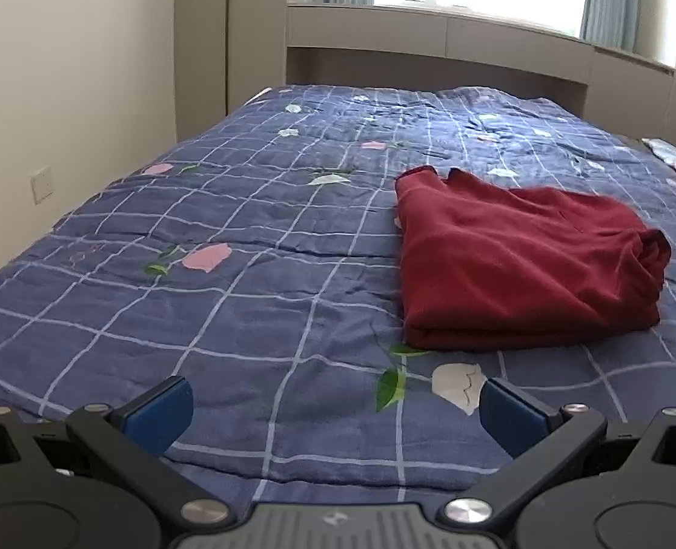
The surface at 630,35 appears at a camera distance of 1.85 m.
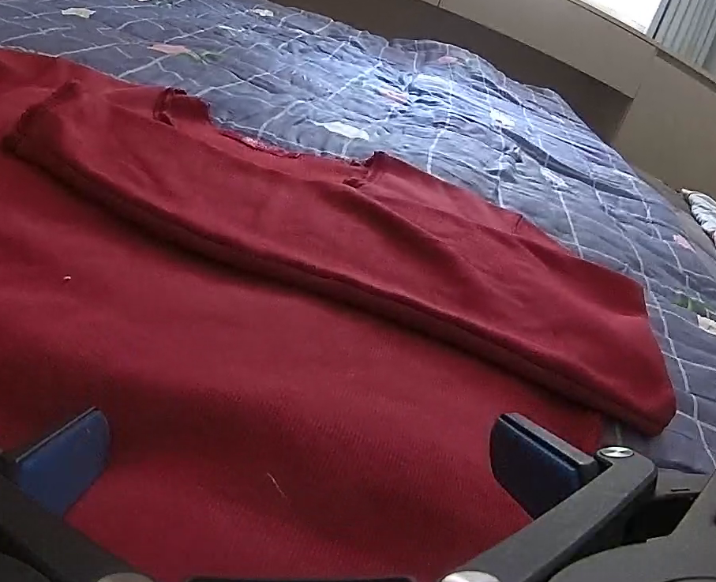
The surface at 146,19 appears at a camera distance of 0.67 m.
